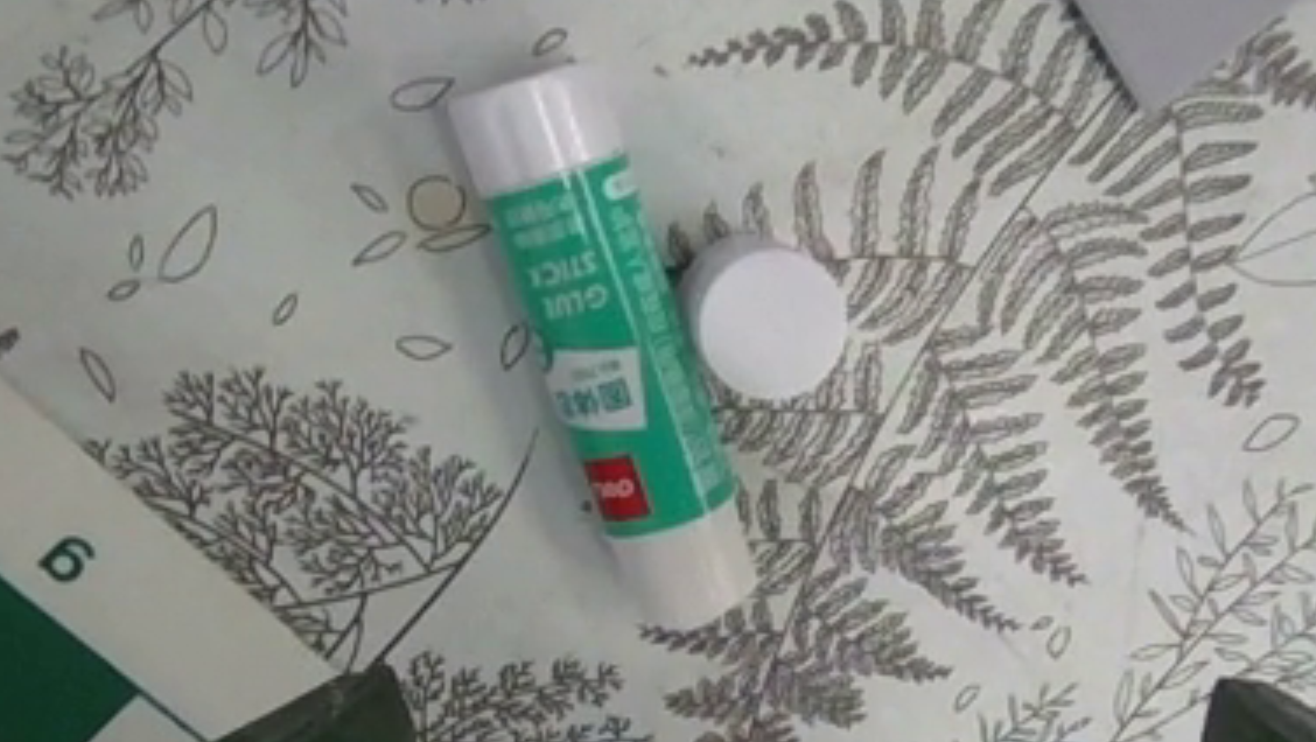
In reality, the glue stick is 1.8 centimeters wide.
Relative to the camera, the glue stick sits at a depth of 18.2 centimeters.
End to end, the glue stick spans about 7.3 centimeters.
